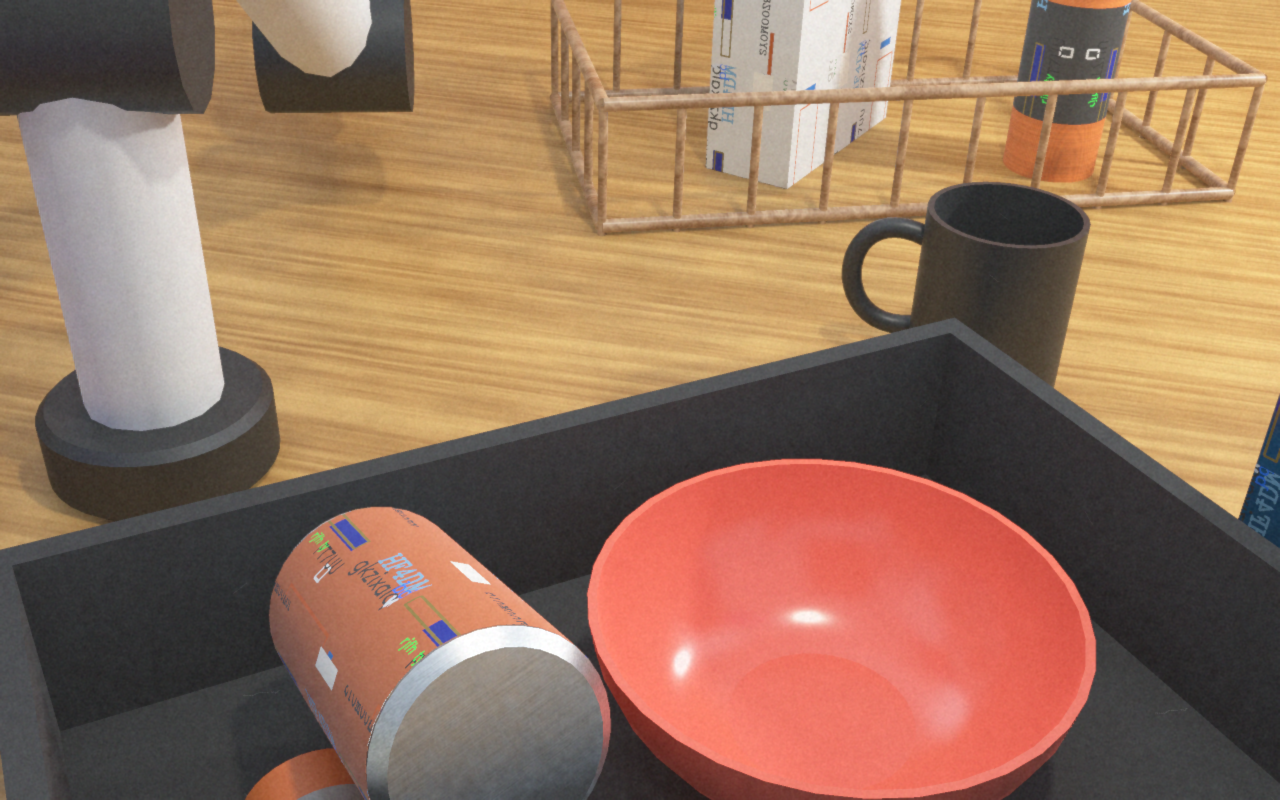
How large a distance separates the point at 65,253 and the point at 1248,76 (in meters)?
0.681

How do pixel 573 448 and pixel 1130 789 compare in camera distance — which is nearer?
pixel 1130 789

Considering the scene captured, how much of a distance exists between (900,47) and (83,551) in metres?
0.872

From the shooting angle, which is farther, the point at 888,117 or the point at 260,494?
the point at 888,117

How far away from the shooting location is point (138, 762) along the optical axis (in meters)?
0.441

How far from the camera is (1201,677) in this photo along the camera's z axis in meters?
0.468

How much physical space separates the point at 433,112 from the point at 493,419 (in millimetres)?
409

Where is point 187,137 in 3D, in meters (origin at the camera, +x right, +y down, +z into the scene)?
(-0.308, -0.179, 0.911)

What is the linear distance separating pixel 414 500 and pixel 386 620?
12.1cm

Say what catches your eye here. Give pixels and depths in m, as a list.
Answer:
- can (433, 667): 0.327 m

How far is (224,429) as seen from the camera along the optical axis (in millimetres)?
551

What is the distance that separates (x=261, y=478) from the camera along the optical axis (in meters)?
0.582

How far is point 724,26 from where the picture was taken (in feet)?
2.735

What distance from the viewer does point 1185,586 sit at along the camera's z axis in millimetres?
465

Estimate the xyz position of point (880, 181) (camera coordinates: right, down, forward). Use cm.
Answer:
(15.8, -14.3, 87.8)

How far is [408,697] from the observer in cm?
32.4

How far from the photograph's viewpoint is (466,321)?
0.705m

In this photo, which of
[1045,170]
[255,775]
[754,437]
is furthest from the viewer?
[1045,170]
